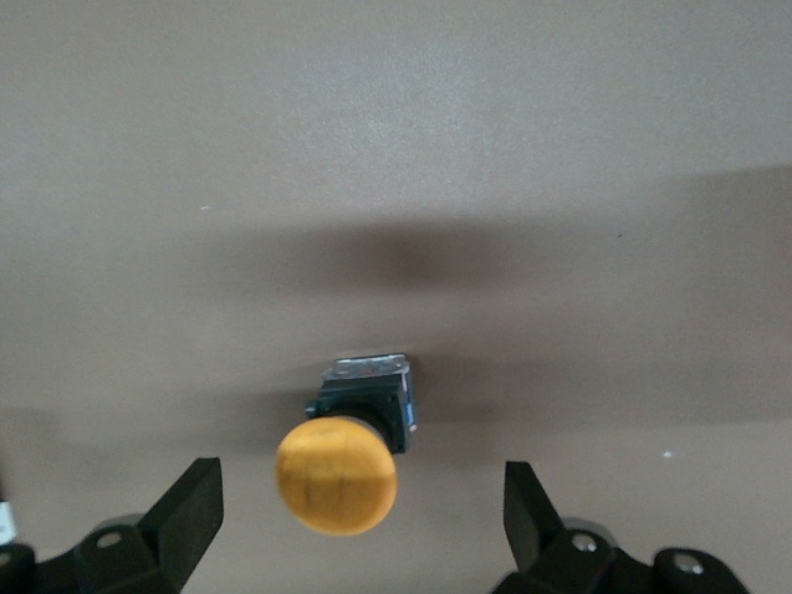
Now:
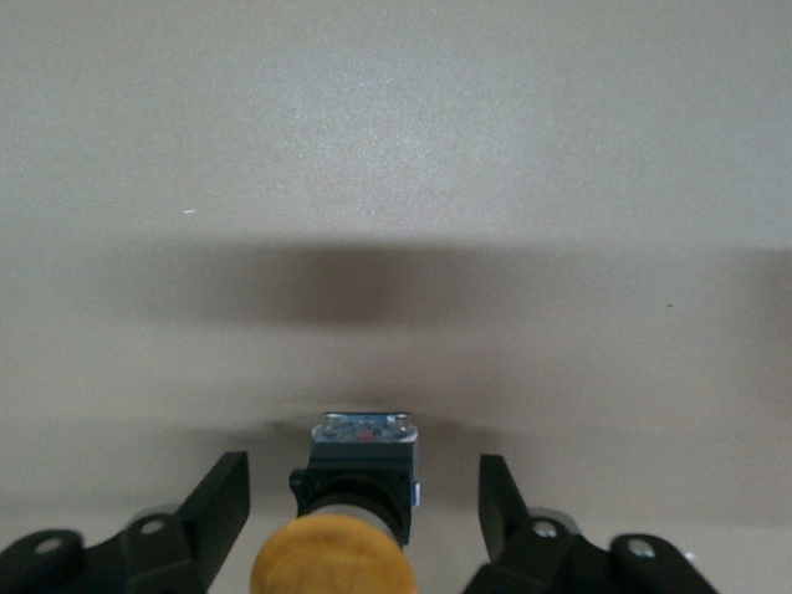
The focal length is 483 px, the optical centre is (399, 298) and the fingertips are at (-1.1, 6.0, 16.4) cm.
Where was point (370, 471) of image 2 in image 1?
[367, 396]
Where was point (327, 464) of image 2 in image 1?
[334, 394]
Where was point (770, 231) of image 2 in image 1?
[703, 157]
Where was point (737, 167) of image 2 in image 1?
[666, 103]
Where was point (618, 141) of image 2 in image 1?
[553, 96]
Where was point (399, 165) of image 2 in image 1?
[368, 146]
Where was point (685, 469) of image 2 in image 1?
[655, 379]
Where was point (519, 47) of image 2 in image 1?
[454, 29]
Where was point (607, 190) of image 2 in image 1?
[549, 142]
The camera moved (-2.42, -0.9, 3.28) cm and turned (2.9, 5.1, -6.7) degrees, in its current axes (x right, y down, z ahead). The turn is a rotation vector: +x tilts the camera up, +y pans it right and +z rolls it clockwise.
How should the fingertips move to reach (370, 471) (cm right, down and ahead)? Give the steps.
In image 1: (367, 396)
Lens distortion: small
Corrected for the turn = (367, 396) rotated by (-2.9, -5.1, 6.7) degrees = (310, 416)
Parallax in x = 310 − 370 = -60 px
Pixels from centre = 310 − 399 = -89 px
Depth = (focal length × move right − pixels from centre × move ahead) ÷ parallax = (483 × (-2.42) − (-89) × 3.28) ÷ (-60) = (-1168.86 − (-291.92)) ÷ (-60) = -876.94 ÷ (-60) = 14.6 cm
Right of the camera = (x − centre x) × depth ÷ focal length = (370 − 399) × 14.6 ÷ 483 = -0.9 cm
Down from the camera = (y − centre y) × depth ÷ focal length = (471 − 298) × 14.6 ÷ 483 = 5.2 cm
From the fingertips = (right, down, depth) − fingertips = (-0.9, 5.2, 14.6) − (-1.1, 6.0, 16.4) = (0.2, -0.8, -1.8) cm
Between the fingers? yes
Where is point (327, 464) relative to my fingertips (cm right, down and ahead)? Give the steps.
In image 1: (334, 394)
Lens distortion: small
Corrected for the turn = (334, 394) rotated by (-2.9, -5.1, 6.7) degrees = (276, 410)
Parallax in y = 410 − 464 = -54 px
Pixels from centre = 410 − 298 = 112 px
Depth = (focal length × move down − pixels from centre × move ahead) ÷ parallax = (483 × (-0.9) − 112 × 3.28) ÷ (-54) = (-434.7 − 367.36) ÷ (-54) = -802.06 ÷ (-54) = 14.9 cm
Right of the camera = (x − centre x) × depth ÷ focal length = (327 − 399) × 14.9 ÷ 483 = -2.2 cm
Down from the camera = (y − centre y) × depth ÷ focal length = (464 − 298) × 14.9 ÷ 483 = 5.1 cm
From the fingertips = (right, down, depth) − fingertips = (-2.2, 5.1, 14.9) − (-1.1, 6.0, 16.4) = (-1.1, -0.9, -1.5) cm
Between the fingers? maybe
